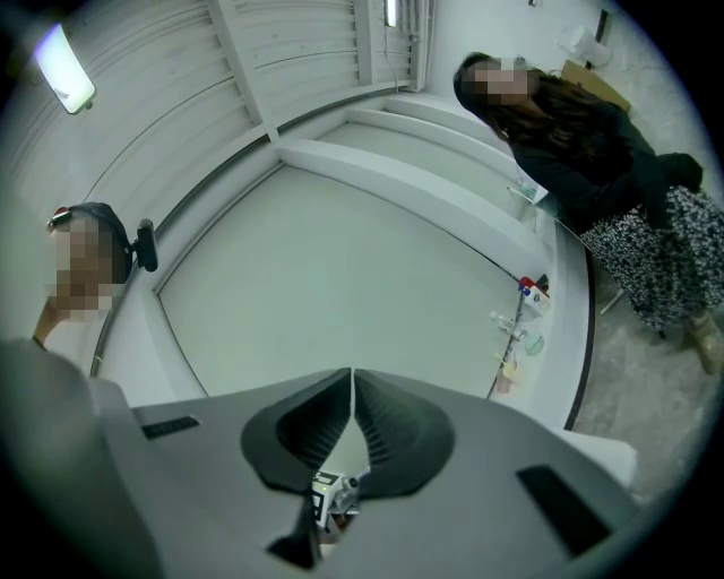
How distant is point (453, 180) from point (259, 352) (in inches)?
63.11

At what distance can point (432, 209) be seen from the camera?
85.3 centimetres

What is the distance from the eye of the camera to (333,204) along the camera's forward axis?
1.031 metres

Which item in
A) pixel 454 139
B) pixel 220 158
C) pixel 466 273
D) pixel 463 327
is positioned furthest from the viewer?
pixel 454 139

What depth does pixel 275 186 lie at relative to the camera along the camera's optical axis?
3.863ft

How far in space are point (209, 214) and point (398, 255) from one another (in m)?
1.442

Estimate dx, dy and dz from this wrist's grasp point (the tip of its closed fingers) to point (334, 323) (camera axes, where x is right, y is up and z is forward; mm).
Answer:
(-83, -107, 637)

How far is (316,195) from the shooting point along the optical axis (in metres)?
1.080

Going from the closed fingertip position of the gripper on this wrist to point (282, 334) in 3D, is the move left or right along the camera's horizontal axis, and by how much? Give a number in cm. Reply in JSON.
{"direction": "left", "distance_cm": 32.5}

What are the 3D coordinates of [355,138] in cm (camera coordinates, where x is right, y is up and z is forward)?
(1.2, 141.6, 132.3)

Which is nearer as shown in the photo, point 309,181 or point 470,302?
point 470,302

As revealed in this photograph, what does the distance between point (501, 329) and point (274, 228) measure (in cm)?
138.3

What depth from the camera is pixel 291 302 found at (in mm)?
796

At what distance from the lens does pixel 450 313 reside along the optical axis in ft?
2.380

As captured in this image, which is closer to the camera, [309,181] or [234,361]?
[234,361]

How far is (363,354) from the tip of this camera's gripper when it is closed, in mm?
623

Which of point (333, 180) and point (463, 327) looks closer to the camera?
point (463, 327)

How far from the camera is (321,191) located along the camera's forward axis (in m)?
1.091

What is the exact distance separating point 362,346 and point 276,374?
0.401 metres

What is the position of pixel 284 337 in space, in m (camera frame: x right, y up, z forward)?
(-0.318, -0.227, 0.733)

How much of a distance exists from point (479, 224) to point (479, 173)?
76.8 cm

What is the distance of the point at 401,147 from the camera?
1.211 meters

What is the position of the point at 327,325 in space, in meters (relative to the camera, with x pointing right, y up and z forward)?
(-0.120, -0.165, 0.743)

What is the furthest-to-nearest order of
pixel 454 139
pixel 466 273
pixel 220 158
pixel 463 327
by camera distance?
1. pixel 454 139
2. pixel 220 158
3. pixel 466 273
4. pixel 463 327

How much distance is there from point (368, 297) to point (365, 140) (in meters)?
1.491

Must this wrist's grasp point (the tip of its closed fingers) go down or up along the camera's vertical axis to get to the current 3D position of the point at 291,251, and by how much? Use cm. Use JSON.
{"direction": "up", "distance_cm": 25.4}

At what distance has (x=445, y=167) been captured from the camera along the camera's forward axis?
3.529 feet
